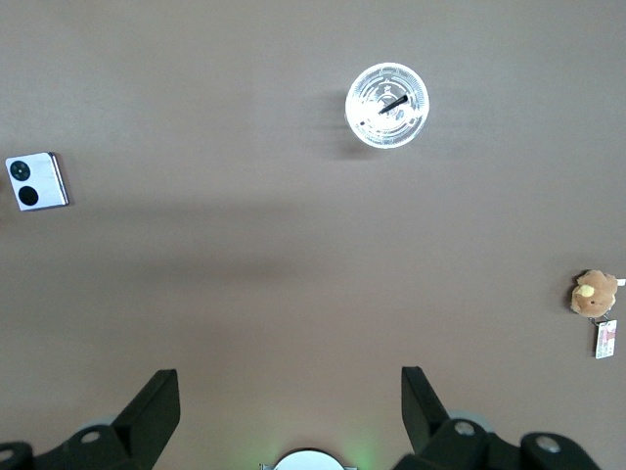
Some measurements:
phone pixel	x=36, y=181
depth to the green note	No green note in view
